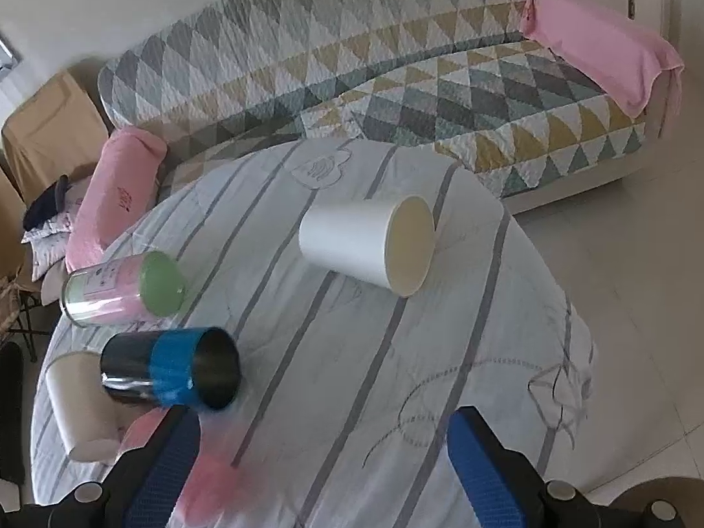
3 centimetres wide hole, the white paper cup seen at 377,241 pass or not No.
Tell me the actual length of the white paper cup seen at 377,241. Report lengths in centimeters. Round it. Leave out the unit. 10
